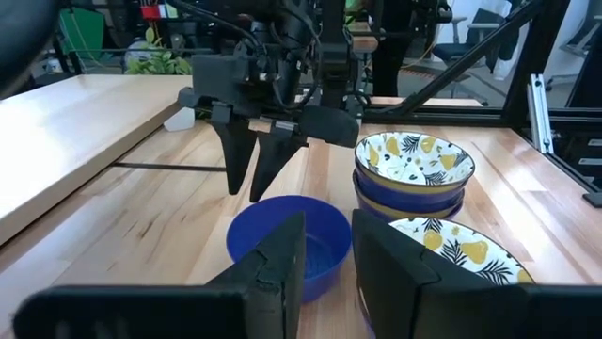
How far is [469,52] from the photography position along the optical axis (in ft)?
1.860

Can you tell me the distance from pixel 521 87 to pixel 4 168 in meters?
0.732

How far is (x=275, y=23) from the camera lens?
0.260 metres

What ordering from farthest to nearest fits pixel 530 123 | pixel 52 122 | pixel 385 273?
pixel 530 123 → pixel 52 122 → pixel 385 273

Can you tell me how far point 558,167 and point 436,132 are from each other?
200mm

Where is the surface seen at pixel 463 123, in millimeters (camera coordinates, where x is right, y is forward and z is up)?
(328, 621, 100)

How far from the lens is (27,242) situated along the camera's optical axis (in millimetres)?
349

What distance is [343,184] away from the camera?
0.448 meters

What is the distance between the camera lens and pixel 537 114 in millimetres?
541

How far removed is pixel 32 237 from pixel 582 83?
3027 millimetres

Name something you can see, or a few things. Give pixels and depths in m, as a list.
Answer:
- solid blue mini bowl (324,233): 0.323 m

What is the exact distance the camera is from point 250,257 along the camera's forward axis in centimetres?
7.0

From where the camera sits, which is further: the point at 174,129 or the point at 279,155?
the point at 174,129

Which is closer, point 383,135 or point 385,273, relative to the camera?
point 385,273

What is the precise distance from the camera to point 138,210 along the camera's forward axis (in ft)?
1.311

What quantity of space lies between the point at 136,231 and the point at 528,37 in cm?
69.4

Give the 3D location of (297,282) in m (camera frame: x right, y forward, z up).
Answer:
(-0.001, 0.077, -0.028)

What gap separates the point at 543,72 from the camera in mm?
555
